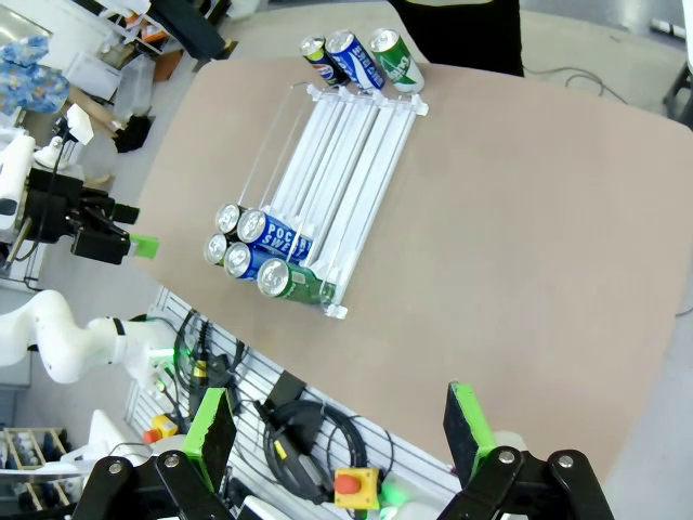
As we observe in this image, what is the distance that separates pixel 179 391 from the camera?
93.6 cm

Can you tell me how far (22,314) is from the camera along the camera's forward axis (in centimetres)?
65.8

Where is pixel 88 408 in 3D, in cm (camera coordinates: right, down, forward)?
(-210.2, 111.8, 256.1)

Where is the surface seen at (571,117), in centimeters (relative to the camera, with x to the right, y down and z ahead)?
(34.0, -23.3, 50.2)

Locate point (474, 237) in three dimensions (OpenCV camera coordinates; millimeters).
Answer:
(182, -47, 546)

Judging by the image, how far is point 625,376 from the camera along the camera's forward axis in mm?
414

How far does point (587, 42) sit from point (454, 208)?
58.85 inches

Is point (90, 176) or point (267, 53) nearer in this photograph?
point (267, 53)

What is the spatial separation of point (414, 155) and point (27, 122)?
4332 millimetres

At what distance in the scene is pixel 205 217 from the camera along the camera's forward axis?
2.693 feet

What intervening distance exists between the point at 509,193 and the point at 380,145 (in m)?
0.230

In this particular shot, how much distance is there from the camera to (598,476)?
15.80 inches

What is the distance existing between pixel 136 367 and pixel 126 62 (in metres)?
3.574

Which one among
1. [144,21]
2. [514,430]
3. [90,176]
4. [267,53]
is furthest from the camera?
[90,176]

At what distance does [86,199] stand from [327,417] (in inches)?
22.97

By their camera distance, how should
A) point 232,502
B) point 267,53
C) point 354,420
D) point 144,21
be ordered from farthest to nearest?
point 144,21 → point 267,53 → point 232,502 → point 354,420

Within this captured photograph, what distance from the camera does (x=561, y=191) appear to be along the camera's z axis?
497 millimetres

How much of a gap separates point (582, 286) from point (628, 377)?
0.141 m

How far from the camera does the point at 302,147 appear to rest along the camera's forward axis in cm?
71.7

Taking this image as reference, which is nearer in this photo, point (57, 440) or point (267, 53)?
point (267, 53)

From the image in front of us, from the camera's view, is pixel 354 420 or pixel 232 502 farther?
pixel 232 502

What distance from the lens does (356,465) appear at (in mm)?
703

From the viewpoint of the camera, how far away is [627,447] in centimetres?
95.3
